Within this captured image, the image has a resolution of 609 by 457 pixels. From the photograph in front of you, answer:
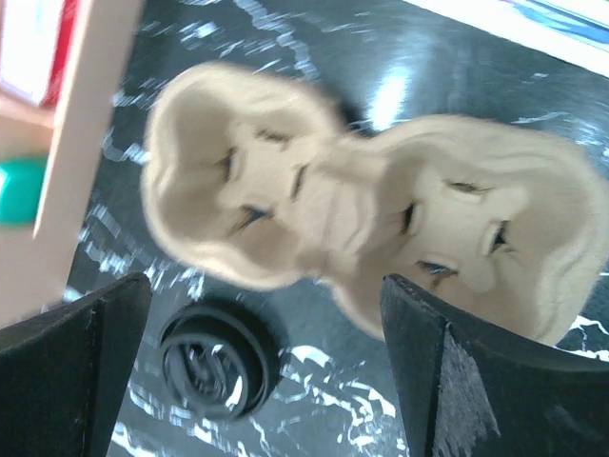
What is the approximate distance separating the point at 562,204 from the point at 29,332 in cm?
19.0

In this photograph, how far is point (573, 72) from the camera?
0.202m

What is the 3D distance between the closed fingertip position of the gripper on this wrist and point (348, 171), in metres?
0.069

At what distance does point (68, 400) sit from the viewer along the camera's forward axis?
0.090 metres

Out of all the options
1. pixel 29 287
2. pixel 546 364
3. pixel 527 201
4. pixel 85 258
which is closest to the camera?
pixel 546 364

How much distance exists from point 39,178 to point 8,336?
0.718 ft

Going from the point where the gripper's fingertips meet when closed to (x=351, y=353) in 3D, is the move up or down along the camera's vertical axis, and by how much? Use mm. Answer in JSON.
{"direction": "down", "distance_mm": 62}

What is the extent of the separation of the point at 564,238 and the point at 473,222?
0.048 metres

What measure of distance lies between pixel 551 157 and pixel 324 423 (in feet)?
0.729

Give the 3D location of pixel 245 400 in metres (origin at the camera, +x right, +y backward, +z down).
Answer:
(-0.039, -0.267, 0.113)

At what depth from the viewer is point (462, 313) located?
10.5 cm

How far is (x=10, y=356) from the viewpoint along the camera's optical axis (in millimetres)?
72

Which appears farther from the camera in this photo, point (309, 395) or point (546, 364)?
point (309, 395)

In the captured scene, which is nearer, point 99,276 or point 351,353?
point 351,353

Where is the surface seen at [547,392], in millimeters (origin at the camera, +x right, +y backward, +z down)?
(33, -57, 22)

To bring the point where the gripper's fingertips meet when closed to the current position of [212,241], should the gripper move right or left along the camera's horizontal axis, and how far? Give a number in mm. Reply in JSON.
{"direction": "left", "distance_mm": 35}

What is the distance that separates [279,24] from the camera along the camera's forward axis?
23.5cm

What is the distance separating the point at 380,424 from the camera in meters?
0.276

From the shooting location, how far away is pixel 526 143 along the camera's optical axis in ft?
0.536

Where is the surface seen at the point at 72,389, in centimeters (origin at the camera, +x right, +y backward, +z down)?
(-5.4, -9.2, 3.8)

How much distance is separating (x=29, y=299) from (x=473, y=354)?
13.09 inches

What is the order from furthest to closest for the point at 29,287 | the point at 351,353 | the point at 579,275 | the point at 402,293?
the point at 29,287, the point at 351,353, the point at 579,275, the point at 402,293

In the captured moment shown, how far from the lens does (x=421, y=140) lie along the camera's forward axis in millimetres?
173

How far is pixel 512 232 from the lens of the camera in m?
0.206

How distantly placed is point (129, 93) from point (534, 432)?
28.8 centimetres

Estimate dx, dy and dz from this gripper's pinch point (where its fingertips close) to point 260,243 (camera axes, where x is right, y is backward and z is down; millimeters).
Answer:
(-9, -78, -11)
